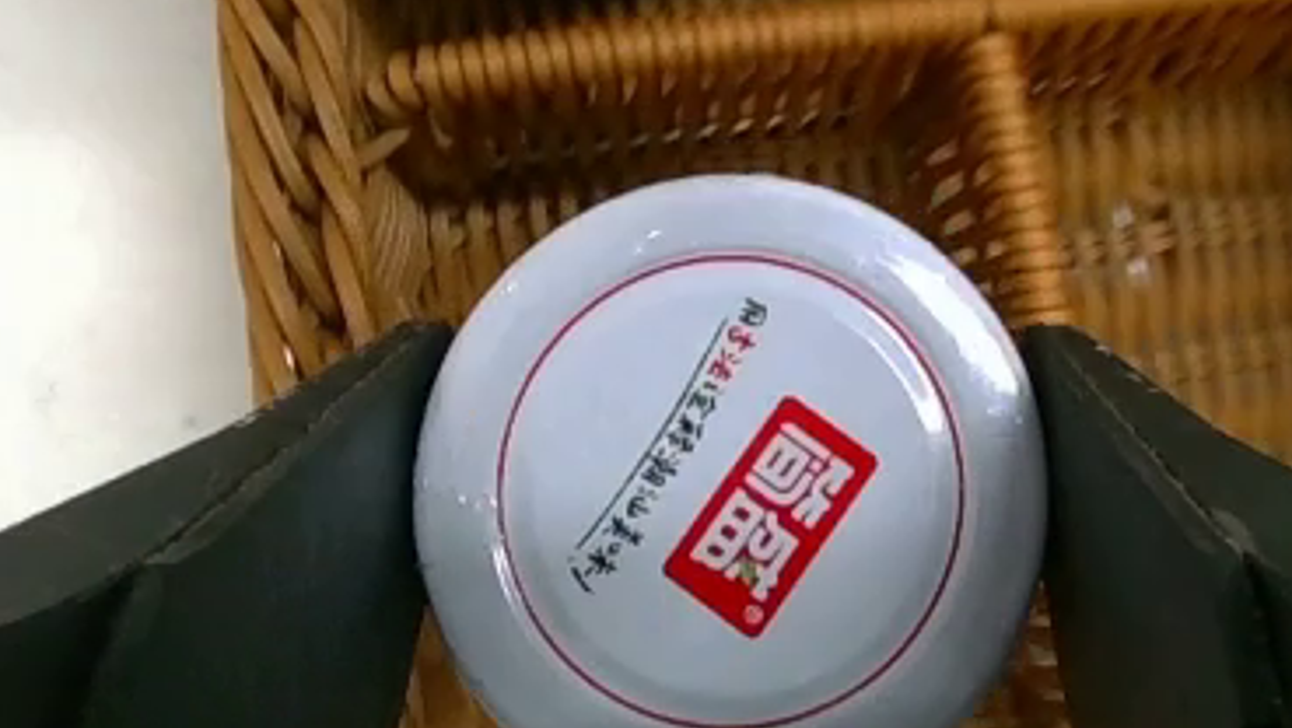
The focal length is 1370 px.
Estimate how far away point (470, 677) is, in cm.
12.6
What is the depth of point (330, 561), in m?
0.110
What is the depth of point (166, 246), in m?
0.235
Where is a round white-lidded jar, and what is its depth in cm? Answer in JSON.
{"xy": [730, 463], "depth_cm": 12.9}
